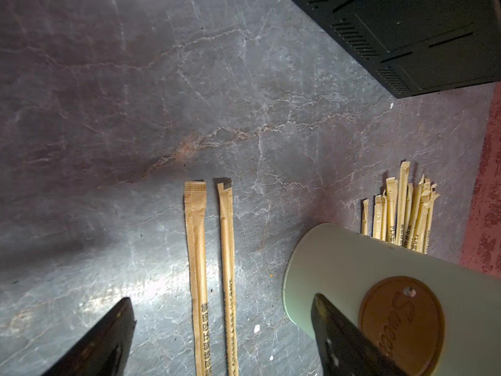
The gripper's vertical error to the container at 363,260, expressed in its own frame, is 3 cm down.
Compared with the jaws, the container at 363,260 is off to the right.
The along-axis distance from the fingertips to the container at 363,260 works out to 6 cm.
